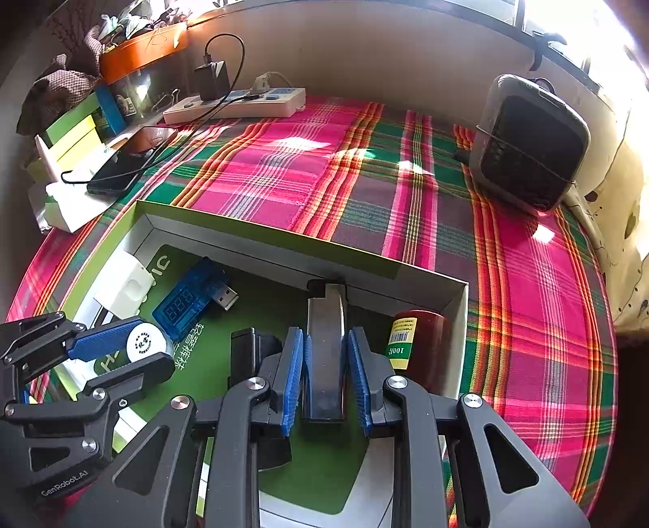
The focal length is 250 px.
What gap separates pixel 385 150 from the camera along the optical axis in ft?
0.800

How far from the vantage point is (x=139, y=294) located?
138 mm

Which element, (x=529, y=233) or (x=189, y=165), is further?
(x=189, y=165)

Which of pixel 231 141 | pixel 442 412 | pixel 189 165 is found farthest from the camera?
pixel 231 141

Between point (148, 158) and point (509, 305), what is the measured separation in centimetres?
41.9

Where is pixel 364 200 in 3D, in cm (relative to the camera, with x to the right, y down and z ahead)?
(3.5, -5.9, 19.8)

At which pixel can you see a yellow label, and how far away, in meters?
[403,337], 0.106 meters

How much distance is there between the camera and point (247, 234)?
143 mm

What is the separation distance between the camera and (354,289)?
0.144 meters

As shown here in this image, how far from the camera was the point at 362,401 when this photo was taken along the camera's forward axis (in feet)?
0.250

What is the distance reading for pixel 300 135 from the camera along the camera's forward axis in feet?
0.857

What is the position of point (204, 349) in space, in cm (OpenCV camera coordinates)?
(-6.9, 4.5, 13.0)

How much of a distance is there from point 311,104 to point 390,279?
33.4cm

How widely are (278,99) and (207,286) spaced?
0.942 feet

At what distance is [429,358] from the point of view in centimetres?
9.8

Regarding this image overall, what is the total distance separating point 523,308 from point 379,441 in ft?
0.466

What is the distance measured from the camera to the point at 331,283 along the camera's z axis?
0.459 feet

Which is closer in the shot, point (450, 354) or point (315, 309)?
point (450, 354)
